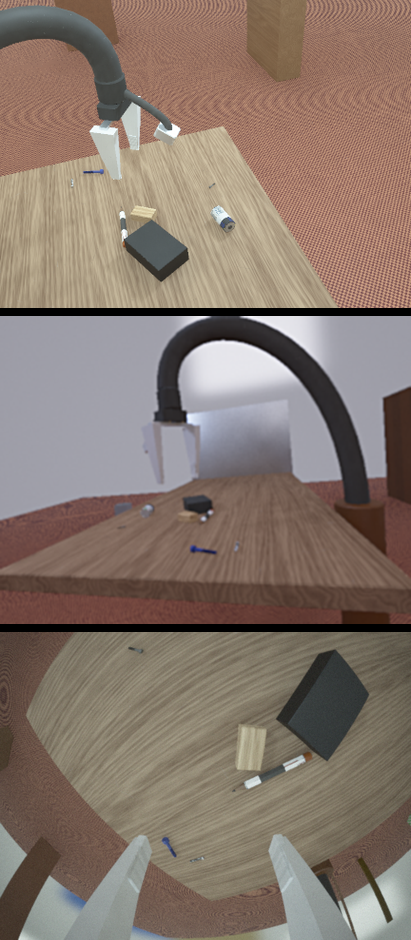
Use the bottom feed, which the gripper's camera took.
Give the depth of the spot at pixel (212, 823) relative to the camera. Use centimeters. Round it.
24 cm.
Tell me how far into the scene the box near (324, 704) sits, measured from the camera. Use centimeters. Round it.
12 cm.
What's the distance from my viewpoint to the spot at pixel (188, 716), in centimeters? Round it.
16 cm.
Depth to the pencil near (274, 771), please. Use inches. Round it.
7 in.
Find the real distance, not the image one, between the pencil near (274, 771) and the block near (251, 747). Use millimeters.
47 mm.
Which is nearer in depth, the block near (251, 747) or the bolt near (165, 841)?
The block.
